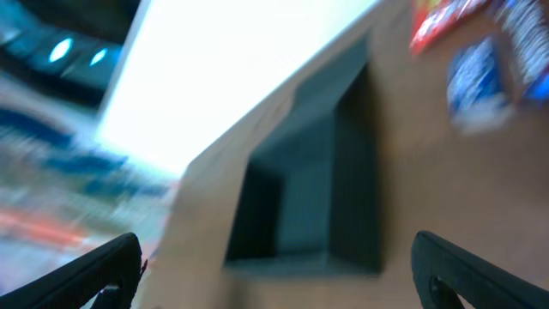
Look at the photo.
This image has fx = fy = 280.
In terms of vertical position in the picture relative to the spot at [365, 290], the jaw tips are further up.
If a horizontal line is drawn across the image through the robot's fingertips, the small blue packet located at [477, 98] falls above it.
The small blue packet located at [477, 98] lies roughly 10.8in from the fingertips.
